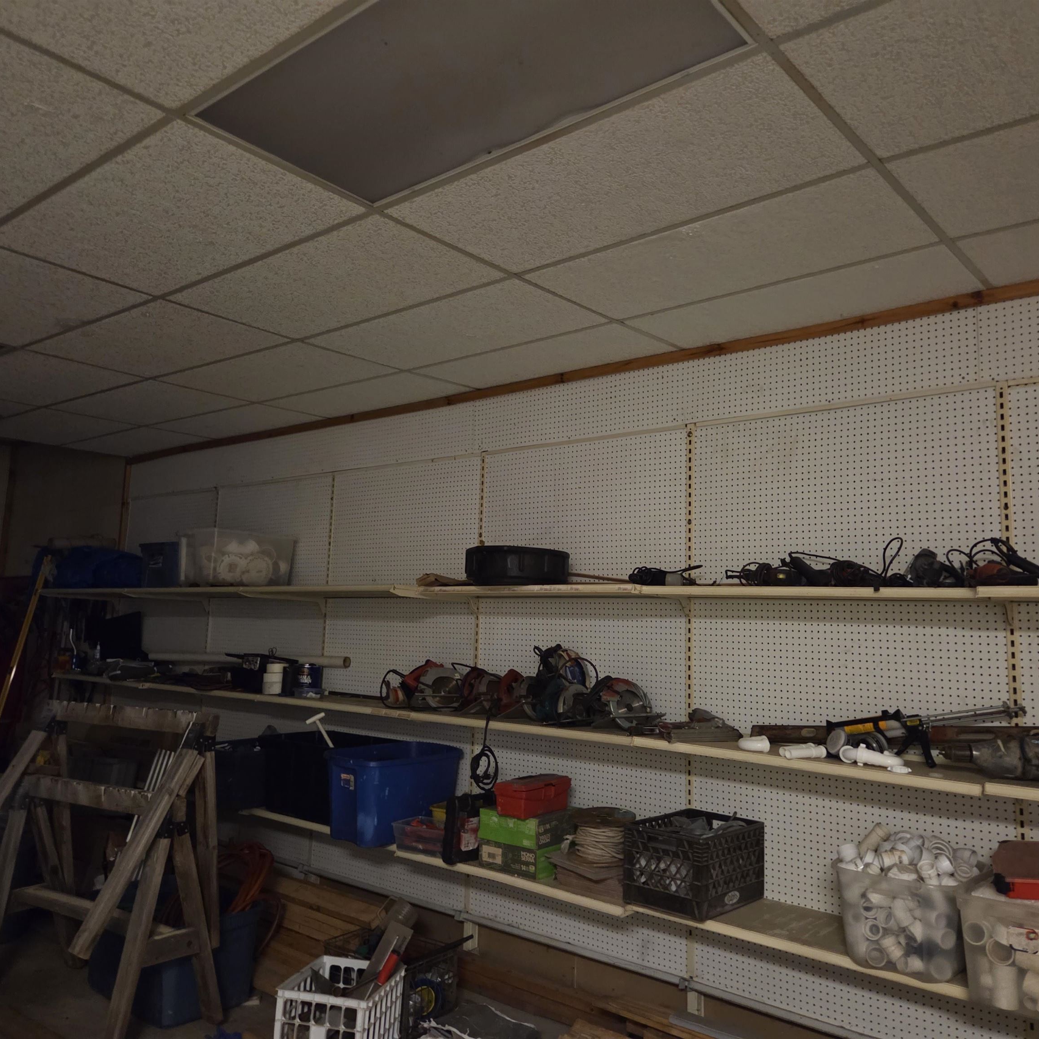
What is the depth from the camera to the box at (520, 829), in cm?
393.1
